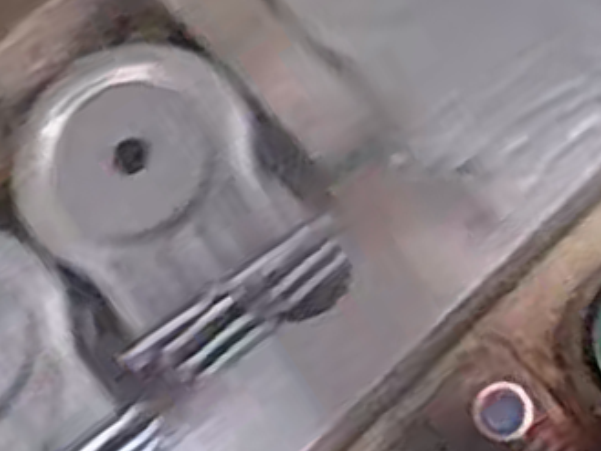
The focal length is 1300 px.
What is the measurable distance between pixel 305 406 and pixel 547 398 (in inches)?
5.32

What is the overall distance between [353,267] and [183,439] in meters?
0.112

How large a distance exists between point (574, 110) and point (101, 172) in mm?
217

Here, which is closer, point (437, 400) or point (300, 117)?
point (300, 117)

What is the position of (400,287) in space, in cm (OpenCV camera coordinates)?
(4.9, 3.0, 62.9)

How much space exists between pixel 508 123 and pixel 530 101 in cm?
1.7

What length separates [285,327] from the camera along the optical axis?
0.612 meters

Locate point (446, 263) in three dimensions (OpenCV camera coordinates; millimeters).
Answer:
(72, 19, 640)

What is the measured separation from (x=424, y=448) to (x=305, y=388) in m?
0.088

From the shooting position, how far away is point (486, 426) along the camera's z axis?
2.181ft

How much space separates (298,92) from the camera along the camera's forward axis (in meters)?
0.561

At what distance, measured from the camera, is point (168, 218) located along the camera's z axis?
55.0 cm

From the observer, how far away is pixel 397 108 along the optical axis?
56.6cm

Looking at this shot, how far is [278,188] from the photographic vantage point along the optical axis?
547 mm

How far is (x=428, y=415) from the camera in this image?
2.185 ft

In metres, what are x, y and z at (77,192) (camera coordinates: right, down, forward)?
(-0.091, -0.014, 0.552)

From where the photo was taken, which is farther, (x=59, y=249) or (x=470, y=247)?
(x=470, y=247)

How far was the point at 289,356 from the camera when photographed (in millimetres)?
610

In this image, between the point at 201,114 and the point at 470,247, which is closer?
the point at 201,114

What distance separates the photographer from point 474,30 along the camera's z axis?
589 millimetres
